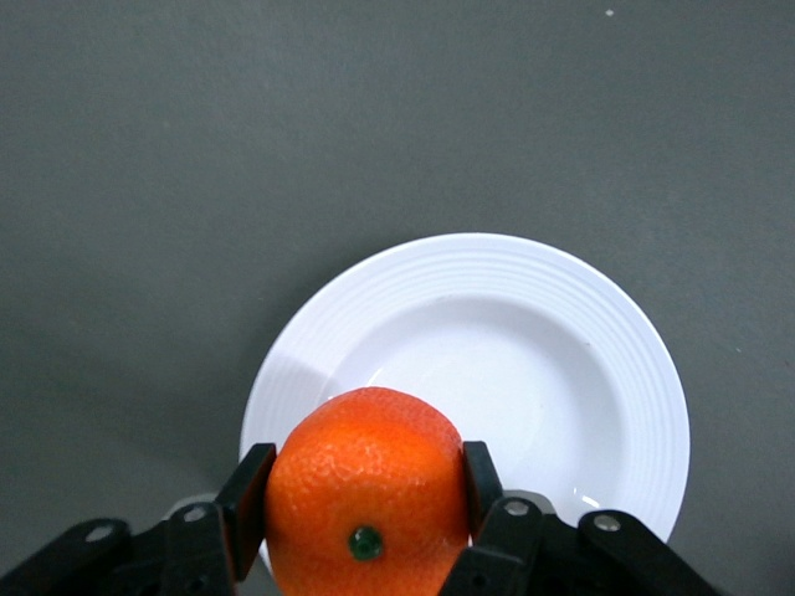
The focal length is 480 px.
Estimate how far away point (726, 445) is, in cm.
27.7
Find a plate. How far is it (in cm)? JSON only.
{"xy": [495, 328], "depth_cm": 24.8}
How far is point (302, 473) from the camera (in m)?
0.129
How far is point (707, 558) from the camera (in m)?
0.281
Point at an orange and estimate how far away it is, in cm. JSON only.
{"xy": [365, 493], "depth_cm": 12.5}
